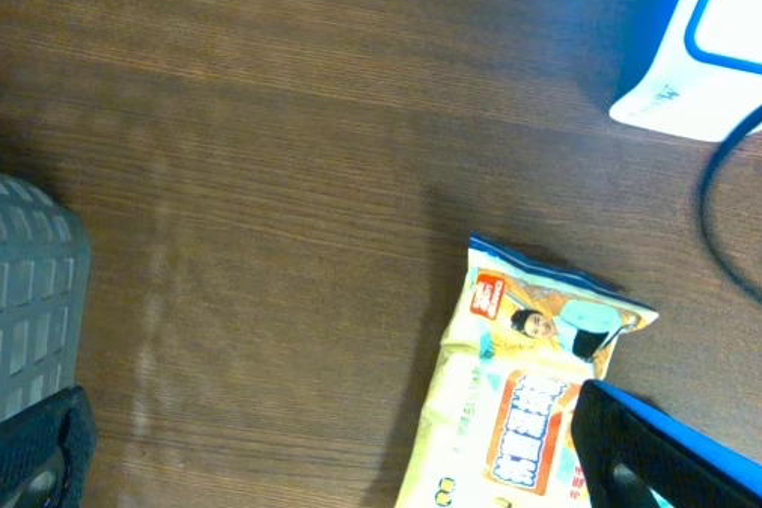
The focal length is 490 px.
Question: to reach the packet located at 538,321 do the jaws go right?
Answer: yes

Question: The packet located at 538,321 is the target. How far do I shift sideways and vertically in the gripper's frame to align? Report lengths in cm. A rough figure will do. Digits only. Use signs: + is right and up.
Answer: 13, -11

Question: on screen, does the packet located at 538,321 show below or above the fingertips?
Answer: above

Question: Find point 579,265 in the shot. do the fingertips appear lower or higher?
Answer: lower

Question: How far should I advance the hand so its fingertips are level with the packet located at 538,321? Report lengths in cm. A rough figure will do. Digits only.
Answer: 18

